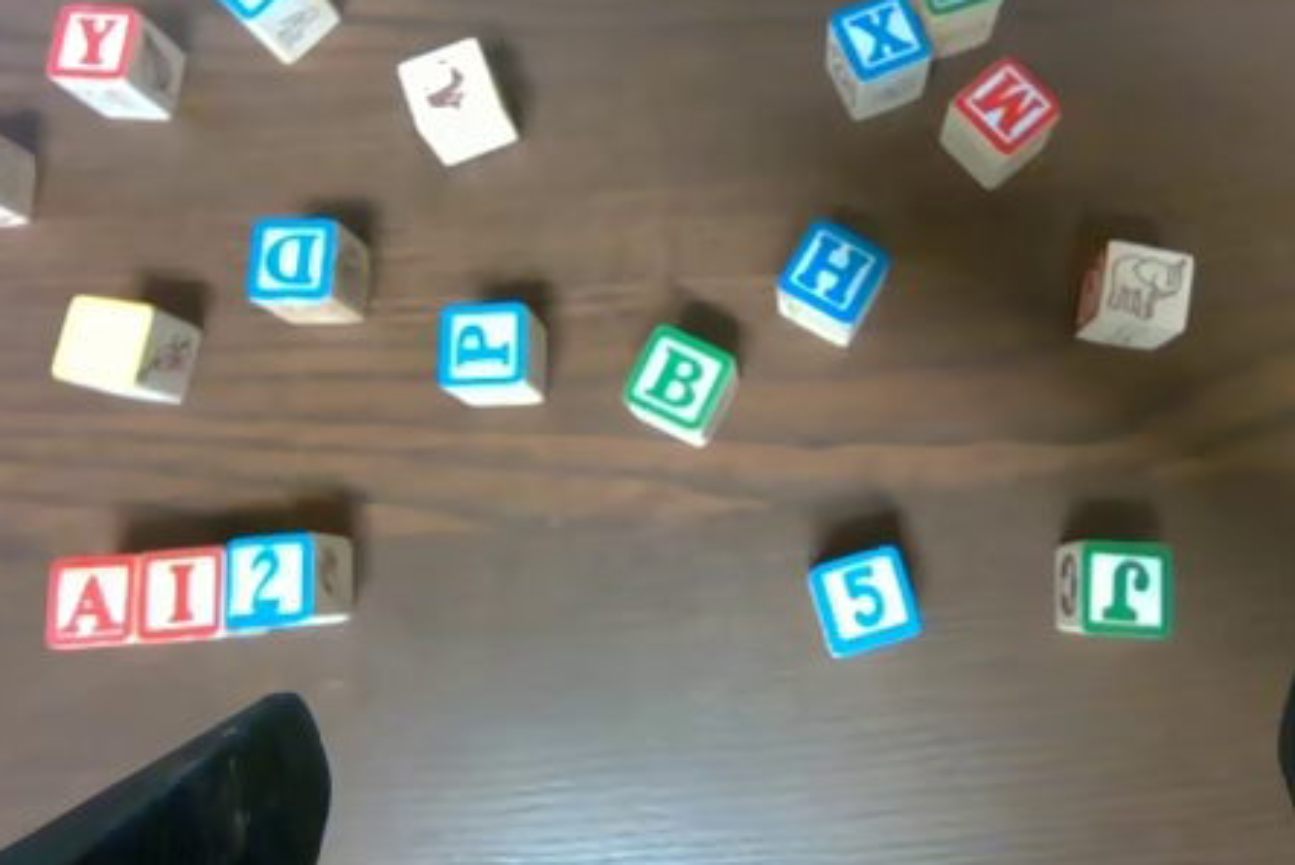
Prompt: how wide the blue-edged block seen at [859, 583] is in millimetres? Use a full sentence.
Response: Width-wise, the blue-edged block seen at [859, 583] comes in at 32 millimeters.

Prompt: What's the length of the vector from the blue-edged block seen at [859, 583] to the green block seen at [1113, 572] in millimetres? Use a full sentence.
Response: Measured in 3D, the distance from the blue-edged block seen at [859, 583] to the green block seen at [1113, 572] is 83 millimeters.

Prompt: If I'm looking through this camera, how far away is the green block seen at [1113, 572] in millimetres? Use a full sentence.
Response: From where the picture was taken, the green block seen at [1113, 572] is about 310 millimeters away.

